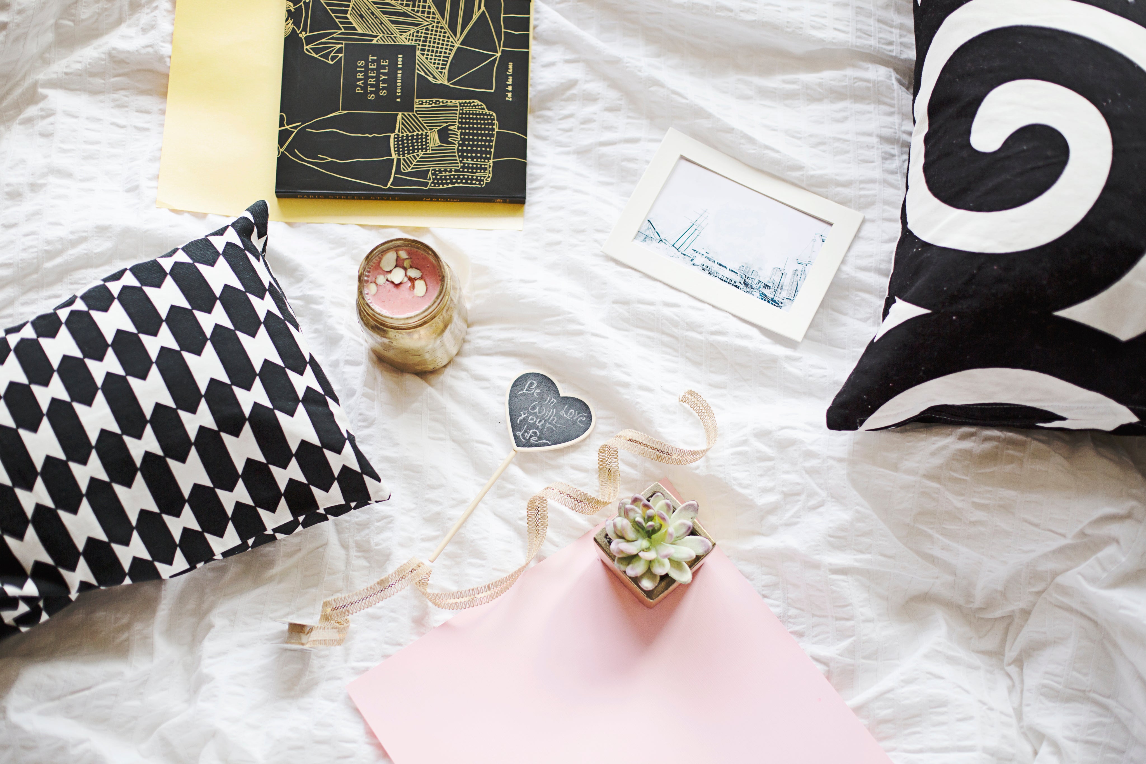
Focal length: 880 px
the beige lace ribbon near x=534, y=524 z distance from camera - 28.9 inches
the thin wooden stick observed depth - 30.2 inches
depth reading for the square gold planter pot - 28.2 inches
3D distance between the beige lace ribbon near x=534, y=524 and the glass mason jar near x=410, y=306 - 8.2 inches
estimated depth of the white picture frame - 32.0 inches
